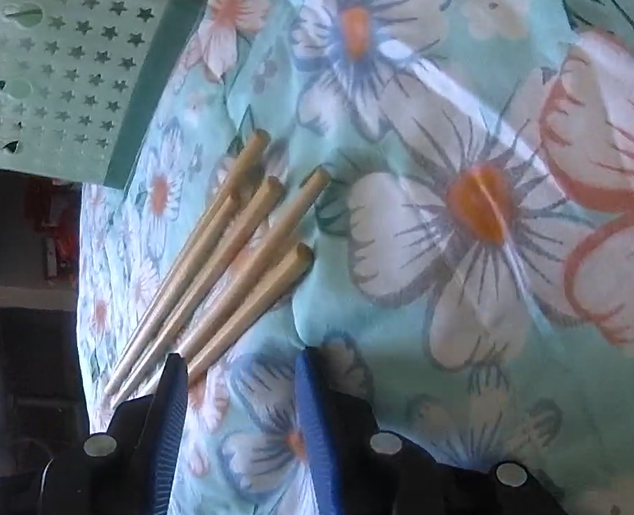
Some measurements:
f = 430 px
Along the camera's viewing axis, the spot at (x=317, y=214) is 12.0 cm out.
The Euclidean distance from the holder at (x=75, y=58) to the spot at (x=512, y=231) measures 24.8 cm.
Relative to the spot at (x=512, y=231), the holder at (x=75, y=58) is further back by 12.6 cm.
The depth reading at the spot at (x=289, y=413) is 12.0 cm.
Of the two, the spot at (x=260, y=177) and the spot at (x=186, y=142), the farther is the spot at (x=186, y=142).
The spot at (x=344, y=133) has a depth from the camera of 11.5 cm.
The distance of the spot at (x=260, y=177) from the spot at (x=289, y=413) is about 7.9 cm.
